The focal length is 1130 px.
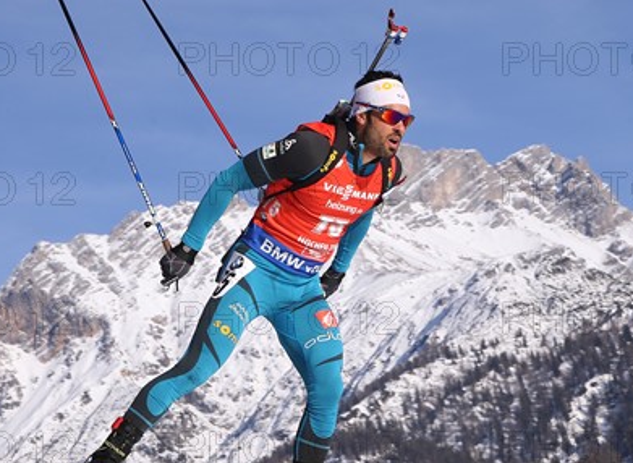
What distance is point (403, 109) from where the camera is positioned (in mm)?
9107

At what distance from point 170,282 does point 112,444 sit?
133 cm

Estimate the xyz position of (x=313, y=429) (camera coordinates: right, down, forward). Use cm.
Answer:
(-3, 167, 952)

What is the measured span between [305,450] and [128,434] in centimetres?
163

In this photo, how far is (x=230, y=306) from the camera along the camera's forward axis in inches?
351

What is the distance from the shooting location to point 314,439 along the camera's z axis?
9509mm

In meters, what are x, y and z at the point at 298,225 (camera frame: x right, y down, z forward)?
(-0.14, -0.04, 9.06)

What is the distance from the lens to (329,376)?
30.1 feet

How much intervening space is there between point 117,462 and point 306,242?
7.41 feet

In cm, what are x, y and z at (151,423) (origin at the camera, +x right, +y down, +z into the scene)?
(-126, 146, 863)

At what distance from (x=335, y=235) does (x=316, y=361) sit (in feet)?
3.43

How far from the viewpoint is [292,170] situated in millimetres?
8678

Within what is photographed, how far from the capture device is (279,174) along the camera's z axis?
8.67m

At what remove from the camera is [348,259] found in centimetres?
1027

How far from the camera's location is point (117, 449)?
8554mm

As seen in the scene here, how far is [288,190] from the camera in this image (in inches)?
355

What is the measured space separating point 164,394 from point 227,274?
43.9 inches

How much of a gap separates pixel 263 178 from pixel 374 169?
101cm
